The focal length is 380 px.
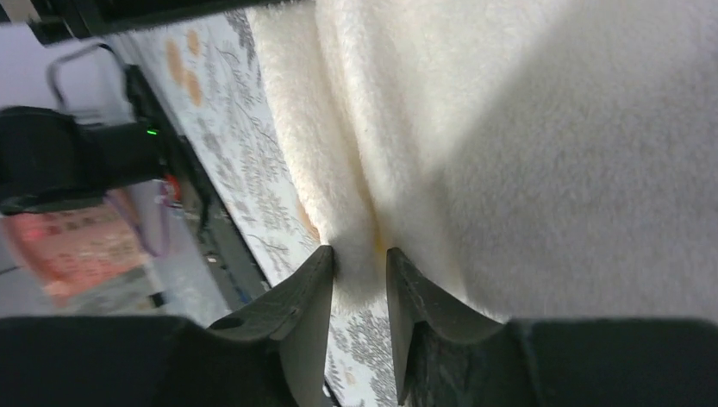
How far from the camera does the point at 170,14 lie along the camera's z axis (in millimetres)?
125

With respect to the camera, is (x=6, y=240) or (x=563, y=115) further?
(x=6, y=240)

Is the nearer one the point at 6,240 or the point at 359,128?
the point at 359,128

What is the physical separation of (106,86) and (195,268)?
1.039 ft

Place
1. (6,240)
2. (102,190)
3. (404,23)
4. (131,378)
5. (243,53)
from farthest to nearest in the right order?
(6,240)
(102,190)
(243,53)
(404,23)
(131,378)

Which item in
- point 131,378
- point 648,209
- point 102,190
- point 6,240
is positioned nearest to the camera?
point 131,378

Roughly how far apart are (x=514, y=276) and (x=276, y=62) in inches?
4.49

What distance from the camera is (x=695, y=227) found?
0.081 metres

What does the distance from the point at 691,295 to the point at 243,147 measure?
0.251 meters

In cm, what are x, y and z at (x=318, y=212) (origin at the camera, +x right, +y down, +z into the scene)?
(-1.6, 0.4, 14.7)

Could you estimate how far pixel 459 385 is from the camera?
0.047 metres

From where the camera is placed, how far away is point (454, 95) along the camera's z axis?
4.66 inches

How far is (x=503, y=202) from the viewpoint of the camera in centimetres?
11.4

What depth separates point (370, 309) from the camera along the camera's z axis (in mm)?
208

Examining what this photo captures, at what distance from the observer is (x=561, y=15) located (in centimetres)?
8.9

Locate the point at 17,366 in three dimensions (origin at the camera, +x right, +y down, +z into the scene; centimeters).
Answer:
(-2.9, 1.4, 3.1)

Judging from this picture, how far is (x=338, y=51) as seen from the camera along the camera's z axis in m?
0.138

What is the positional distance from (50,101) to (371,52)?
2.251 ft

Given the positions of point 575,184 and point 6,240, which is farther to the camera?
point 6,240

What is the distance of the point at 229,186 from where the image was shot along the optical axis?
1.023 ft

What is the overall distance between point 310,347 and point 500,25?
0.095 metres

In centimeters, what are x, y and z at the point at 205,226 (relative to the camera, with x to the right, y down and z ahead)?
(-15.8, 2.4, 38.4)

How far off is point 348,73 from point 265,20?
39 millimetres
